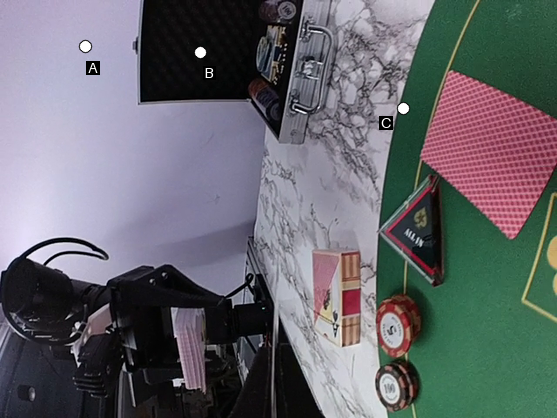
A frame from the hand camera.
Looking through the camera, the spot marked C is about 198 mm away.
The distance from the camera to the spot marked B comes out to 460 mm.
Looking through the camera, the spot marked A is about 429 mm away.
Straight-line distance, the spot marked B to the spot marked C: 392 mm.
